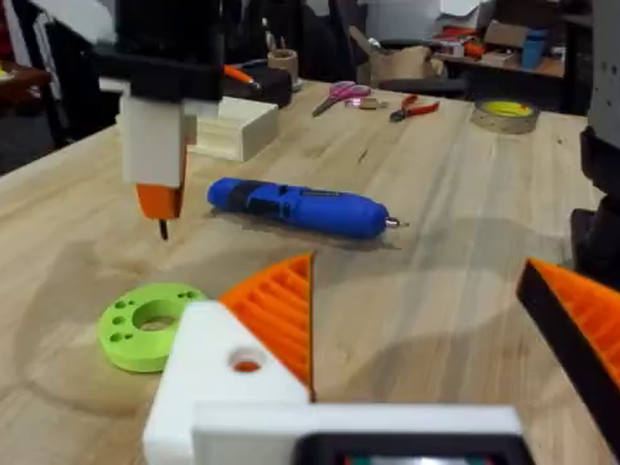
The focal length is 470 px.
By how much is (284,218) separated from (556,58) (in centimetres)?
220.2

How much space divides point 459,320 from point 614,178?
0.174 metres

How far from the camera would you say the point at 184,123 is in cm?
26.2

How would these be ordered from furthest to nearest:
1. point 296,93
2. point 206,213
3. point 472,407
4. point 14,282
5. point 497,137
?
1. point 296,93
2. point 497,137
3. point 206,213
4. point 14,282
5. point 472,407

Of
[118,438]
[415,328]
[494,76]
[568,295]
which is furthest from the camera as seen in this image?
[494,76]

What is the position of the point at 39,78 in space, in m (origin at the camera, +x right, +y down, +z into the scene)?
(-0.817, -0.465, 1.415)

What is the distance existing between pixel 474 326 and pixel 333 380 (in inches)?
5.38

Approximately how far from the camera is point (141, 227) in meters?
0.523

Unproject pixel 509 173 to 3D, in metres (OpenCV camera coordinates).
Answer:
(0.275, -0.081, 0.652)

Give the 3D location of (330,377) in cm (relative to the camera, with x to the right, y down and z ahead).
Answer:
(1.5, 10.9, 35.2)

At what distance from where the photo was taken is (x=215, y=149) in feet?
2.246

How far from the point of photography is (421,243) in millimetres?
505

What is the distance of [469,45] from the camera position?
7.093 ft

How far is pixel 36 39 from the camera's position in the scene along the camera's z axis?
7.926ft

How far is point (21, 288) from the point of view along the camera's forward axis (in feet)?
1.417

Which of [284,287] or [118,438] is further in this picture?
[118,438]

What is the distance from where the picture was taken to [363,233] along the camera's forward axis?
489mm

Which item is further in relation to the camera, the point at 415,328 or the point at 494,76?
the point at 494,76

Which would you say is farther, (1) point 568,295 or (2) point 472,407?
(1) point 568,295

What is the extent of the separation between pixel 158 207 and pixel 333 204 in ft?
0.749

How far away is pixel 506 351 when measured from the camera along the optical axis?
1.242 ft

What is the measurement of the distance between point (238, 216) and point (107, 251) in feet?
0.478
